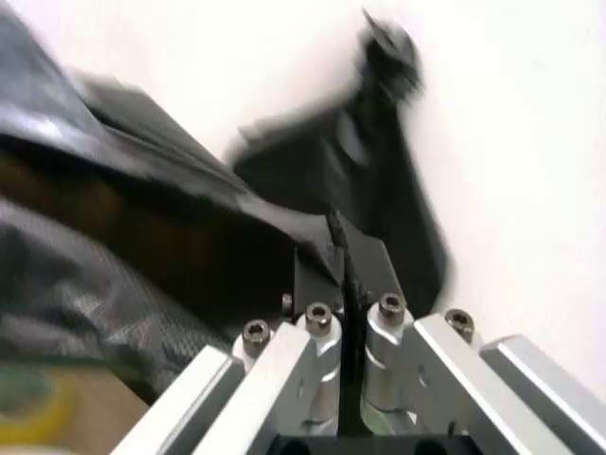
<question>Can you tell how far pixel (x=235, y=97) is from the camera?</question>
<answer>About 43.7 cm.</answer>
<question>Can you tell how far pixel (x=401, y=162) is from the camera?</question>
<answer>About 35.9 cm.</answer>
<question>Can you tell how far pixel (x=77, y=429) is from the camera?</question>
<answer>About 52.2 cm.</answer>
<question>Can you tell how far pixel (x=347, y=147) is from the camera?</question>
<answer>About 37.8 cm.</answer>
